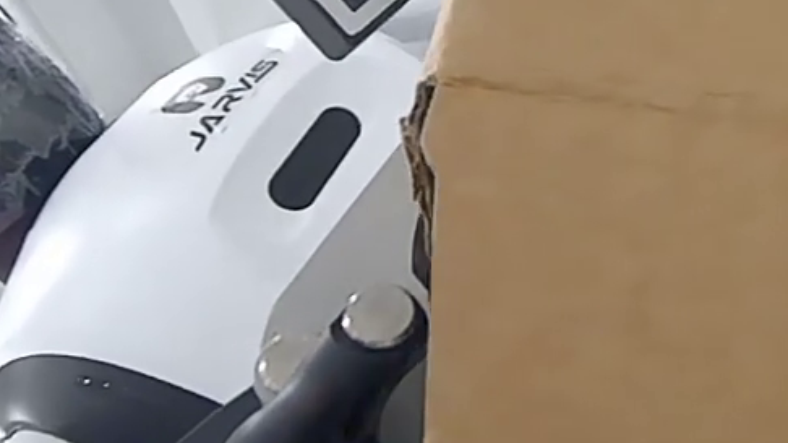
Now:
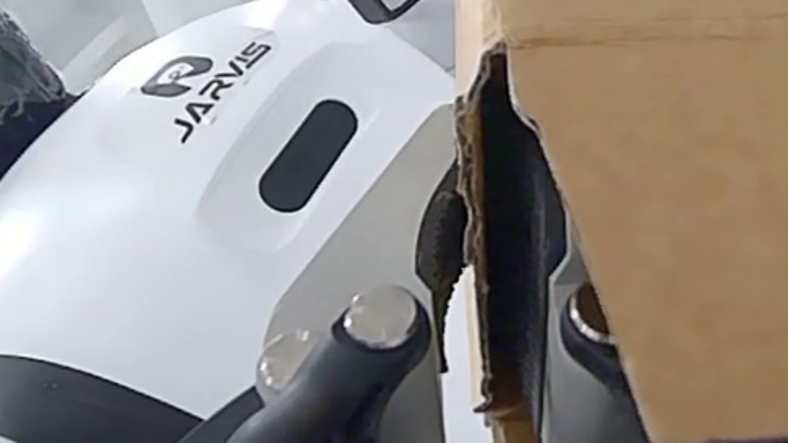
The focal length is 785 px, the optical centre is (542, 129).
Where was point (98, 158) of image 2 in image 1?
[123, 173]
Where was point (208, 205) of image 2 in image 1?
[220, 206]
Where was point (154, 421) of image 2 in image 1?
[180, 410]
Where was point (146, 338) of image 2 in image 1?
[169, 332]
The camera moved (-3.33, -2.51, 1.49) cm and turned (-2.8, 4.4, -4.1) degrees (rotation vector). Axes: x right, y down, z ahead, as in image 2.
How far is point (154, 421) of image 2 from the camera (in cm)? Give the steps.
Match in image 1: (180, 410)
Lens distortion: small
With the camera's turn undone = (180, 410) rotated by (2.8, -4.4, 4.1) degrees = (92, 349)
Shift in y = 349 - 421 = -72 px
Pixels from centre = 349 - 129 = 220 px
Depth = (focal length * move down - pixels from centre * move ahead) / shift = (785 * (-2.51) - 220 * 1.49) / (-72) = (-1970.35 - 327.8) / (-72) = -2298.15 / (-72) = 31.9 cm
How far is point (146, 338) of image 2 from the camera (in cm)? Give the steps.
Match in image 1: (169, 332)
Lens distortion: small
With the camera's turn undone = (169, 332) rotated by (2.8, -4.4, 4.1) degrees = (84, 269)
Shift in y = 269 - 338 = -69 px
Pixels from centre = 269 - 129 = 140 px
Depth = (focal length * move down - pixels from centre * move ahead) / shift = (785 * (-2.51) - 140 * 1.49) / (-69) = (-1970.35 - 208.6) / (-69) = -2178.95 / (-69) = 31.6 cm
